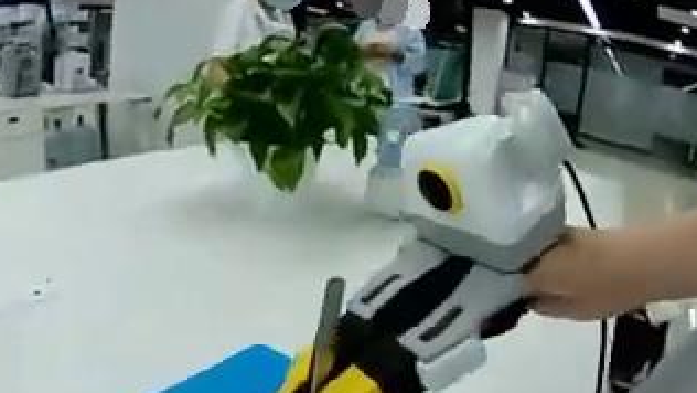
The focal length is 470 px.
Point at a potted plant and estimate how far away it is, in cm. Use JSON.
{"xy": [281, 100], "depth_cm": 67.5}
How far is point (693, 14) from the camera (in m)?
3.472
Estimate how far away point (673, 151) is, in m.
4.371
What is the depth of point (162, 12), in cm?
284.6
